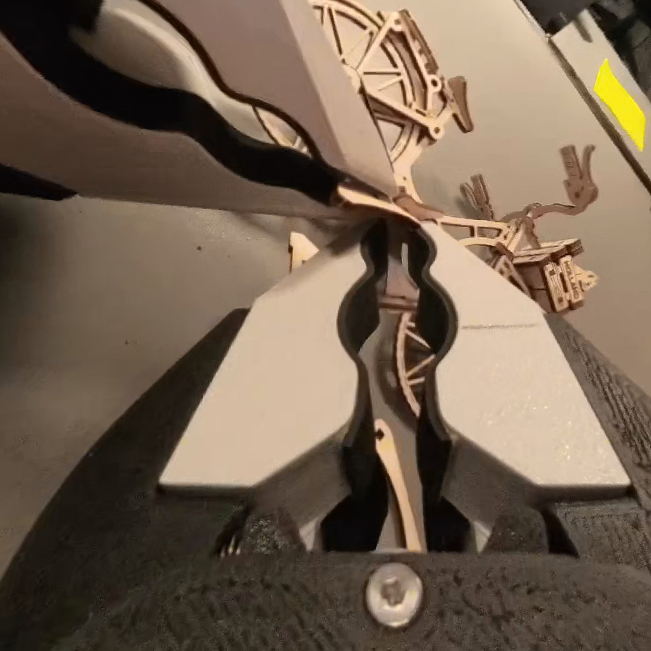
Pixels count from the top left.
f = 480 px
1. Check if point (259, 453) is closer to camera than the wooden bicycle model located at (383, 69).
yes
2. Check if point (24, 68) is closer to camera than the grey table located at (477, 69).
yes
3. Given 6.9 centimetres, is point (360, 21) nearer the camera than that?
no
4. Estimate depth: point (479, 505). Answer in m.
0.072 metres
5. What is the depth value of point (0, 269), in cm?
13.2 centimetres
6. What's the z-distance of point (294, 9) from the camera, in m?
0.079 metres
